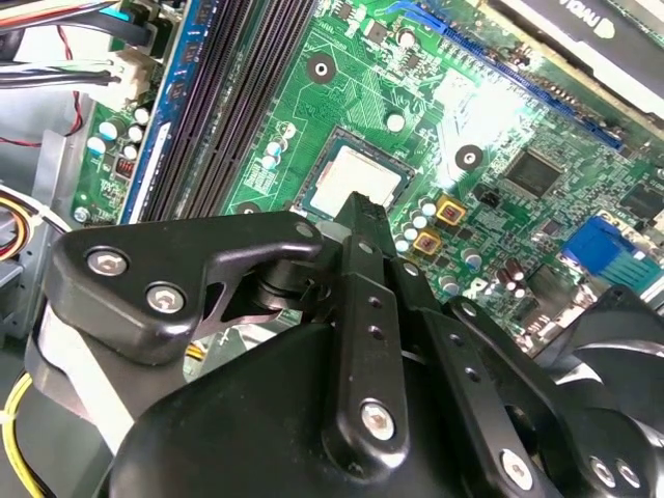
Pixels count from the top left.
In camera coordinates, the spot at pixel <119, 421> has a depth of 6 cm.
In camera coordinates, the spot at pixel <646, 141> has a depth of 12 cm.
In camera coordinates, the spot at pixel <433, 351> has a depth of 9 cm.
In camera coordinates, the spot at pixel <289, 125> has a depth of 18 cm.
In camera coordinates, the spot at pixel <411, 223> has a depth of 20 cm.
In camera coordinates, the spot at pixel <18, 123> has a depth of 20 cm.
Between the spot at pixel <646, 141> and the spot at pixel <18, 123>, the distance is 26 cm.
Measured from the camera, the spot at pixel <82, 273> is 7 cm away.
